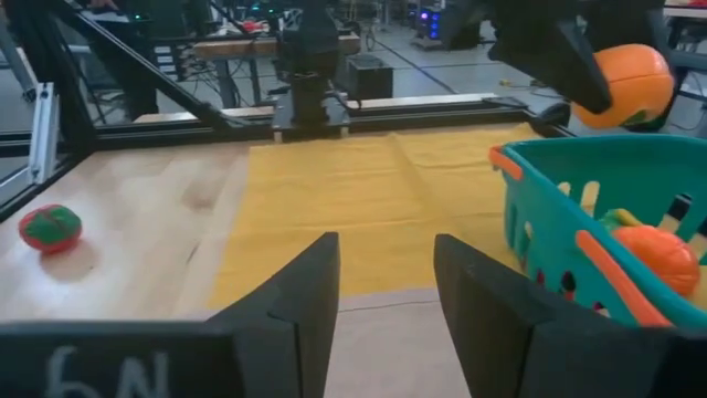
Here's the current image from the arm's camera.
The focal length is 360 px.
side shift to align with the ball at <634, 66> = Right by 167 mm.
Cam view up-or-down from the gripper's centerline for the ball at <634, 66> = Up.
fingers to the ball at <634, 66> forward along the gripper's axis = 142 mm.
